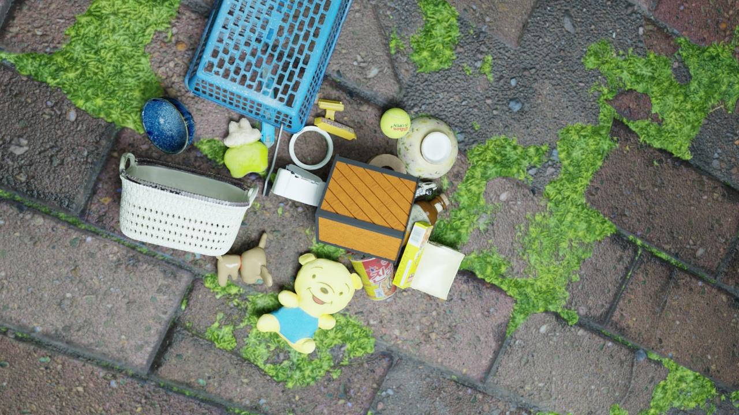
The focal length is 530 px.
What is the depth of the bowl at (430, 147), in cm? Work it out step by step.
Endpoints: (427, 116), (427, 179)
Real span ~ 14.0 cm
Span in the image = 179 - 116 = 63 px
Distance from the camera = focal length * real span / span in the image = 530 * 14.0 / 63 = 117.8 cm
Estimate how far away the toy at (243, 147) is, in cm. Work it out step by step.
Endpoints: (243, 117), (243, 176)
Real span ~ 12.3 cm
Span in the image = 176 - 117 = 59 px
Distance from the camera = focal length * real span / span in the image = 530 * 12.3 / 59 = 110.5 cm
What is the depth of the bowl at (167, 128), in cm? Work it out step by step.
Endpoints: (168, 97), (169, 154)
Real span ~ 11.2 cm
Span in the image = sqrt((169 - 168)**2 + (154 - 97)**2) = 57 px
Distance from the camera = focal length * real span / span in the image = 530 * 11.2 / 57 = 104.1 cm
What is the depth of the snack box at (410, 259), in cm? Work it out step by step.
Endpoints: (425, 221), (399, 288)
Real span ~ 15.3 cm
Span in the image = sqrt((425 - 399)**2 + (288 - 221)**2) = 72 px
Distance from the camera = focal length * real span / span in the image = 530 * 15.3 / 72 = 112.6 cm
